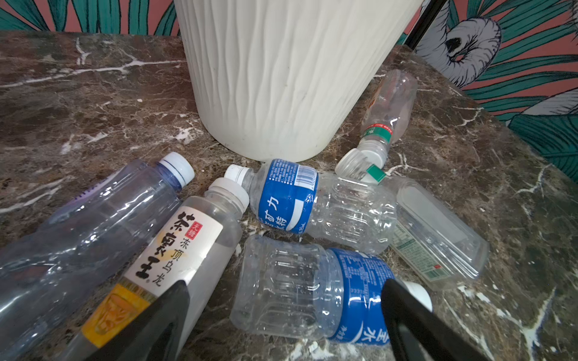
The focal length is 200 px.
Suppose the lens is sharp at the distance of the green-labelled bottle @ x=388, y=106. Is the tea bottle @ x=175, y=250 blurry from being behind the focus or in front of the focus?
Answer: in front of the focus
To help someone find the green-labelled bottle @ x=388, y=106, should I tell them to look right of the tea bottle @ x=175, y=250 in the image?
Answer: yes
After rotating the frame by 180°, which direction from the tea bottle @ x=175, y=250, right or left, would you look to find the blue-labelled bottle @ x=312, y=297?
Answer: left
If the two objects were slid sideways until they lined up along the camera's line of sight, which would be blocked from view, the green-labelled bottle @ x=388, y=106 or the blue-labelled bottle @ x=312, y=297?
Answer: the green-labelled bottle
